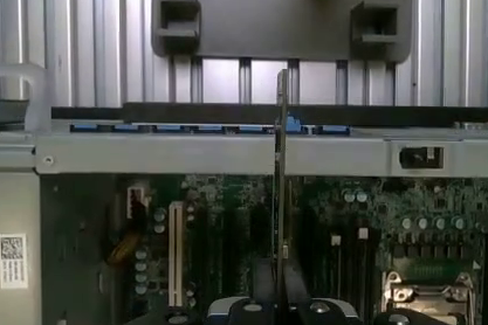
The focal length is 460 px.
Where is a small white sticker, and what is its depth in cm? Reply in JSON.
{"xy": [13, 244], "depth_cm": 21.0}
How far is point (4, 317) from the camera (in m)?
0.21
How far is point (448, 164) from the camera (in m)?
0.20
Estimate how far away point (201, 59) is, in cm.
37.3
